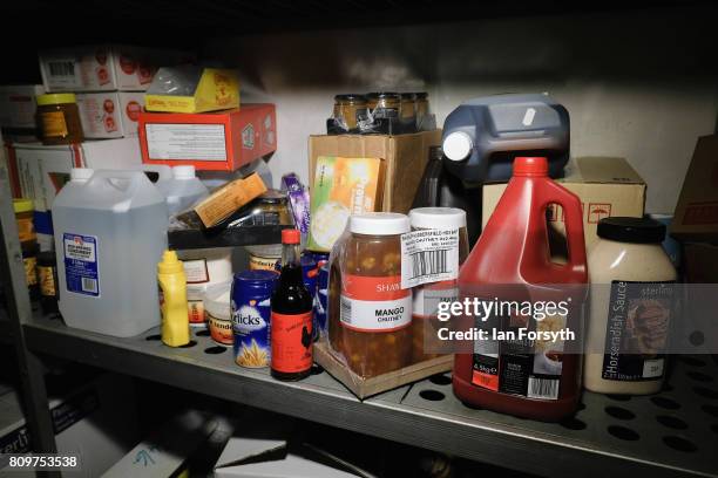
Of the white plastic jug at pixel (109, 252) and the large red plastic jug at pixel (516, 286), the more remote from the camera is the white plastic jug.
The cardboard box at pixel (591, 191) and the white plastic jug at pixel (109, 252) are 722 millimeters apart.
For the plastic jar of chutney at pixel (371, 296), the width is 105 millimeters.
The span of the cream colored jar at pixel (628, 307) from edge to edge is 104 millimeters.
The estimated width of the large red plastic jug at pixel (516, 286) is 150 millimeters.
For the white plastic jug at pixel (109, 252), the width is 166 millimeters.
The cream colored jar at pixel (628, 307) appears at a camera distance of 829 millimeters.
